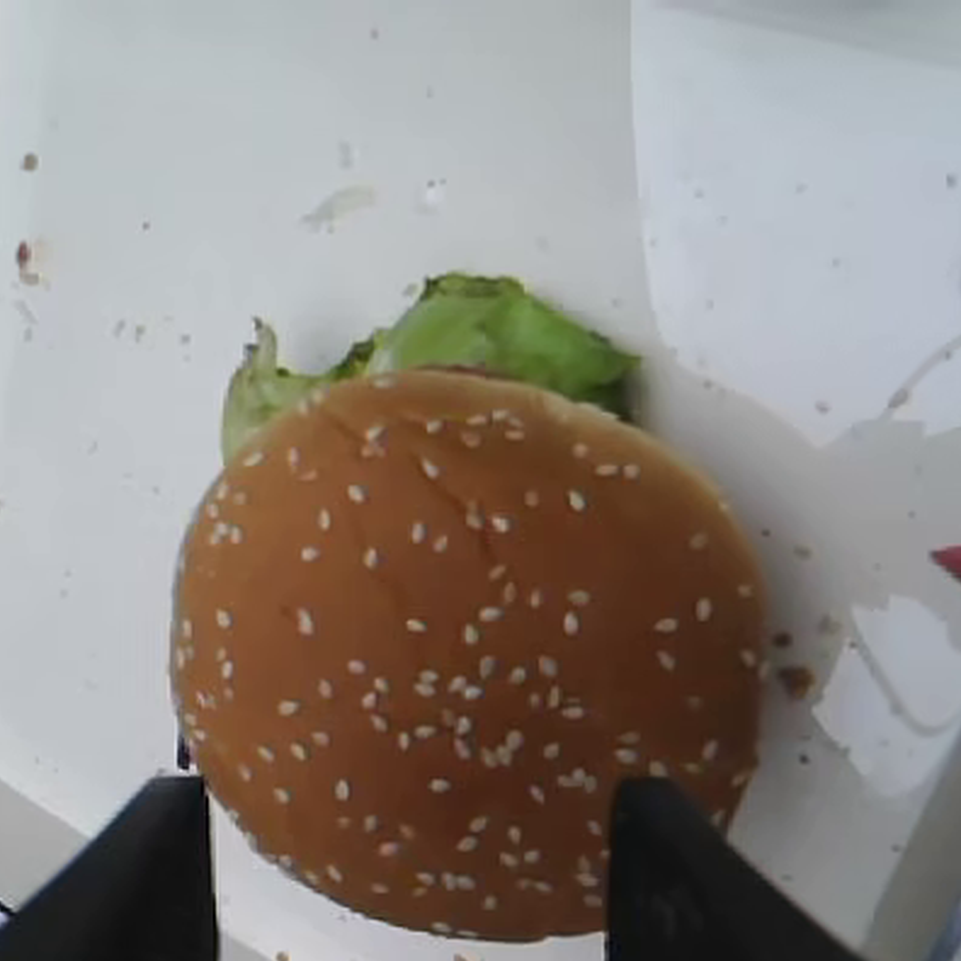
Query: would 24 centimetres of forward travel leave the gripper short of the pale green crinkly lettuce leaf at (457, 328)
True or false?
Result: False
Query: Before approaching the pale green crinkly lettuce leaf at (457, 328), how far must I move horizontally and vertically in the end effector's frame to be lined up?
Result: Right by 0.8 centimetres, up by 3.6 centimetres
